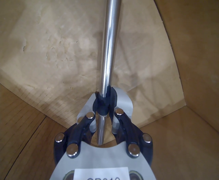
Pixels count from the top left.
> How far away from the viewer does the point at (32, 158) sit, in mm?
From the lens, the point at (32, 158) is about 101 millimetres away.
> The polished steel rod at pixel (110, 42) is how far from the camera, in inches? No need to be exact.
The polished steel rod at pixel (110, 42) is at a depth of 4 inches.
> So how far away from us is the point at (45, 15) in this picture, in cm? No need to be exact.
Relative to the camera, the point at (45, 15) sits at a depth of 9 centimetres.
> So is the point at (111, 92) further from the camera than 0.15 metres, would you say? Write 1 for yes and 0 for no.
0
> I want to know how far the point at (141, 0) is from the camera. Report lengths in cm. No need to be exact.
From the lens, the point at (141, 0) is about 8 centimetres away.
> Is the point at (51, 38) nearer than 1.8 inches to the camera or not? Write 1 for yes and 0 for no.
0
